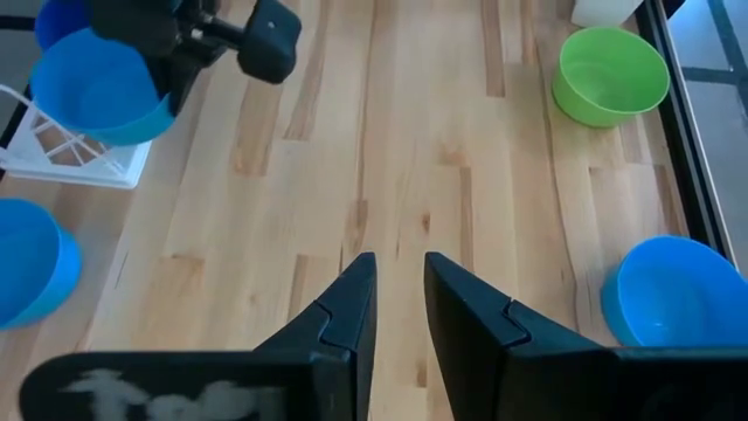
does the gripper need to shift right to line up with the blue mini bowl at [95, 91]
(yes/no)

No.

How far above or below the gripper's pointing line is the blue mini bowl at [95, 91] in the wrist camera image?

33 millimetres up.

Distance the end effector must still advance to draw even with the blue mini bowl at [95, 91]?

Approximately 282 millimetres.

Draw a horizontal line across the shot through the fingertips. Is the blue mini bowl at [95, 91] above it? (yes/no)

Yes.

